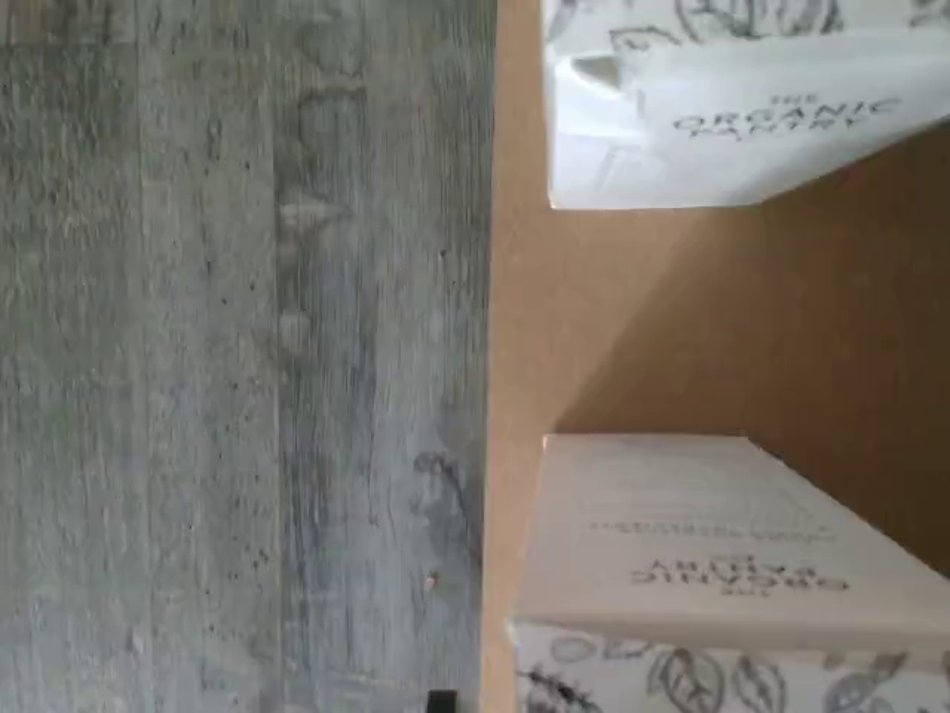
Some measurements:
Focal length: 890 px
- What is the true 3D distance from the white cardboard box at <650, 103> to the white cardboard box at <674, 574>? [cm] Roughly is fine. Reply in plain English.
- Measured in 3D, the distance from the white cardboard box at <650, 103> to the white cardboard box at <674, 574> is 7 centimetres.
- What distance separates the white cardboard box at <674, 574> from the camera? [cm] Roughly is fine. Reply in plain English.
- The white cardboard box at <674, 574> sits 13 centimetres from the camera.
